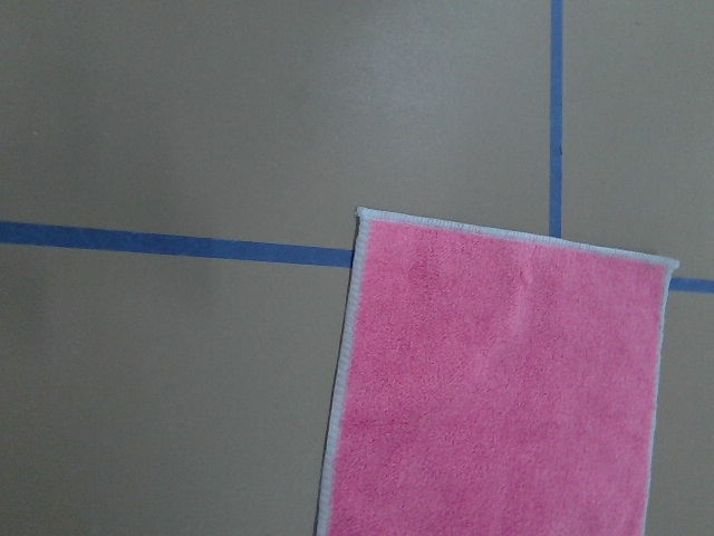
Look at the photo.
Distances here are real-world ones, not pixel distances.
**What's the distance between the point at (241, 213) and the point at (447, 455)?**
Best guess: 7.3 in.

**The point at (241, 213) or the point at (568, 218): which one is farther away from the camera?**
I'd go with the point at (568, 218).

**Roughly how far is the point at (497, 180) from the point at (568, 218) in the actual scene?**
About 2.4 in.

